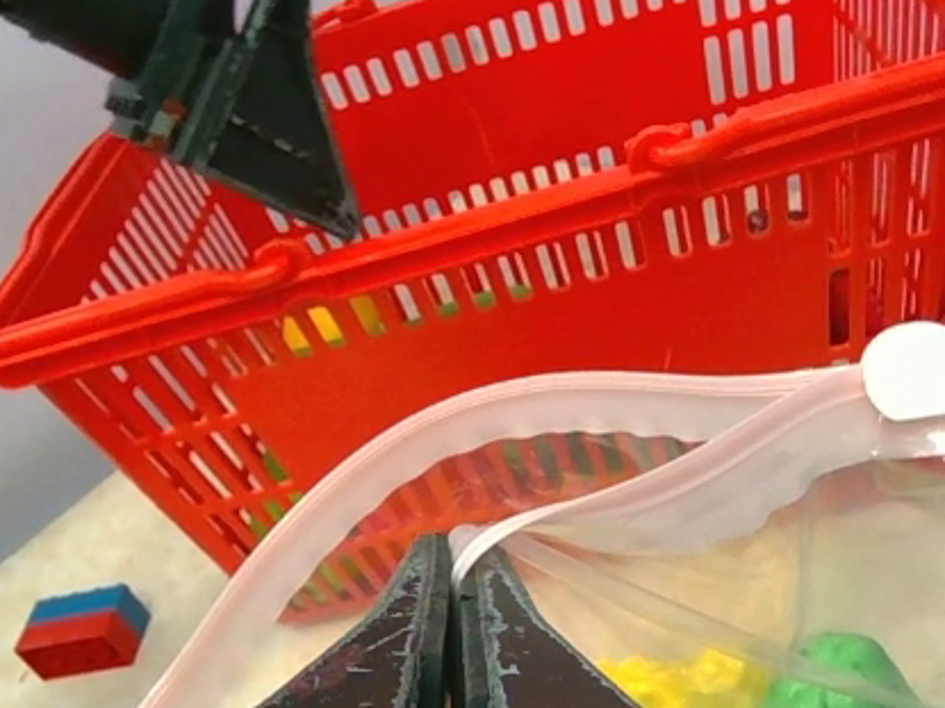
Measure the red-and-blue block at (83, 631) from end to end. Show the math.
Physical size ≈ 7.4 cm
Endpoints: (20, 643), (150, 620)
Size in pixels = √((150 − 20)² + (643 − 620)²) = 132 px
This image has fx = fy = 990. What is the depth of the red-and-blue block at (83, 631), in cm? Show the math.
Distance = focal length × physical size ÷ size in pixels = 990 × 7.4 ÷ 132 = 55.5 cm
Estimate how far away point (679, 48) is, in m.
0.61
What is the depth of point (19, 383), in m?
0.41
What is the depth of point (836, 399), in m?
0.15
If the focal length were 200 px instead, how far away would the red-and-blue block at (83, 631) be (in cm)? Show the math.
Distance = focal length × physical size ÷ size in pixels = 200 × 7.4 ÷ 132 = 11.2 cm
